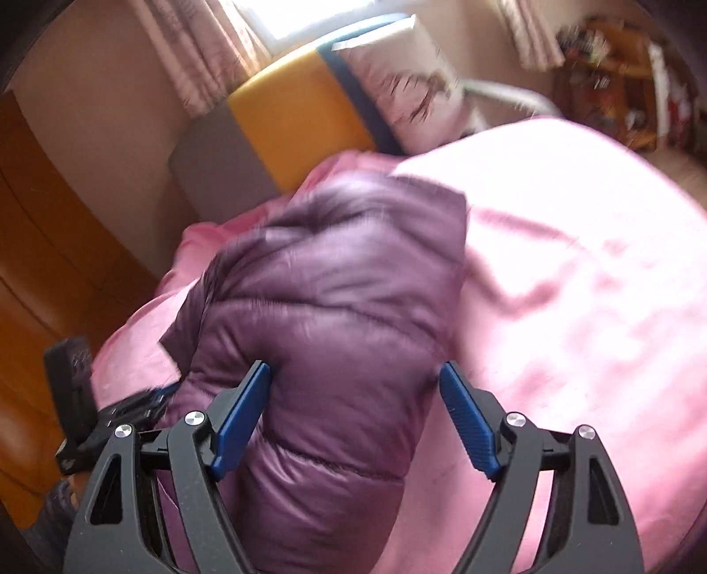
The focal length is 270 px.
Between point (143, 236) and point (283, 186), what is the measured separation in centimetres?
102.3

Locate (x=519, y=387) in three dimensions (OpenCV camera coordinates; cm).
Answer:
(10.1, 5.6, 13.5)

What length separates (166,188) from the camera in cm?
106.5

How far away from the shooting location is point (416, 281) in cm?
13.2

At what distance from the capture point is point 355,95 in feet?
2.39

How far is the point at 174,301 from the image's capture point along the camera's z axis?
19.02 inches

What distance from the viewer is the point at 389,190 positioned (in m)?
0.17

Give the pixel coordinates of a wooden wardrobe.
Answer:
(39, 265)

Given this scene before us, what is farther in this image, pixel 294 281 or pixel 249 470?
pixel 294 281

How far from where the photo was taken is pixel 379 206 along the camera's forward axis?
0.515ft

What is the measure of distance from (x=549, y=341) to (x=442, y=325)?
86 mm

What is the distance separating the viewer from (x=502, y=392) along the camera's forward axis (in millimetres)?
139

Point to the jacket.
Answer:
(335, 318)

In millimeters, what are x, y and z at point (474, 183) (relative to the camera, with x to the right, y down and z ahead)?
(140, -129, 270)

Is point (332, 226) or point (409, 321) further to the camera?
point (332, 226)

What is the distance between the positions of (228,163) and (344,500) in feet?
3.49

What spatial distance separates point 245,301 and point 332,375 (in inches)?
2.58

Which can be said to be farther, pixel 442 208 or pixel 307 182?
pixel 307 182

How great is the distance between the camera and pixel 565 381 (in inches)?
4.70
